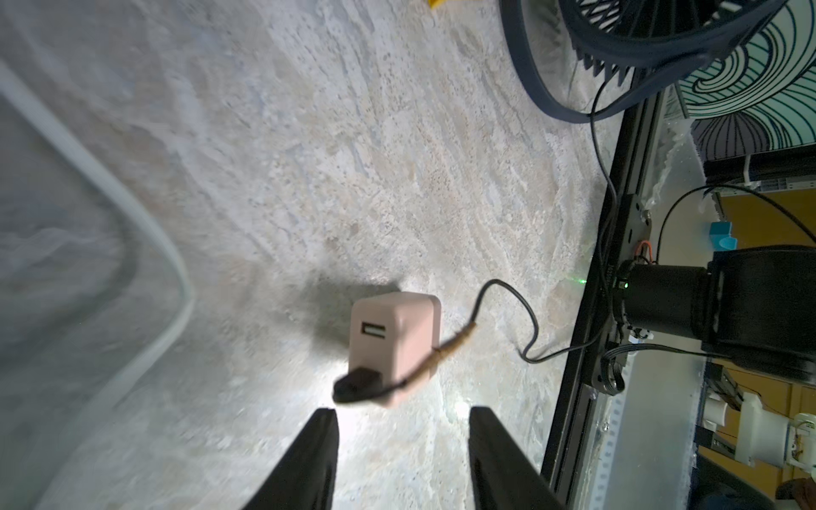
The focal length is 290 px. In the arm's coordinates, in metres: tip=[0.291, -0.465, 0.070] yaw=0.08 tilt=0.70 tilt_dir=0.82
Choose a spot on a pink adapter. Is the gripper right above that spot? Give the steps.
Pink adapter: pixel (392, 341)
Where the gripper would land: (368, 385)
Error right in the picture ≈ 0.008 m
Error up in the picture ≈ 0.017 m
Picture right, in the arm's axes = (cos(yaw), sin(yaw)) = (cos(0.08), sin(0.08)) = (0.997, 0.080)
Picture up, in the arm's axes = (-sin(yaw), cos(yaw)) = (-0.080, 0.997)
Move = error right × picture right + error up × picture up = 0.008 × (0.997, 0.080) + 0.017 × (-0.080, 0.997) = (0.007, 0.018) m
Goal = tip + move = (0.291, -0.465) + (0.007, 0.018) = (0.298, -0.447) m
Length of the move = √(0.007² + 0.018²) = 0.019 m
Lined up (within 0.02 m)? 0.019 < 0.02, so yes
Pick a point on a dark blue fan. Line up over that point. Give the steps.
Dark blue fan: pixel (626, 44)
Where the gripper would land: (368, 385)
Error right in the picture ≈ 0.156 m
Error up in the picture ≈ 0.169 m
Picture right, in the arm's axes = (cos(yaw), sin(yaw)) = (cos(0.08), sin(0.08)) = (0.997, 0.080)
Picture up, in the arm's axes = (-sin(yaw), cos(yaw)) = (-0.080, 0.997)
Move = error right × picture right + error up × picture up = 0.156 × (0.997, 0.080) + 0.169 × (-0.080, 0.997) = (0.142, 0.181) m
Goal = tip + move = (0.291, -0.465) + (0.142, 0.181) = (0.433, -0.284) m
Length of the move = √(0.142² + 0.181²) = 0.230 m
Lined up already (within 0.02 m)? 0.230 ≥ 0.02, so no
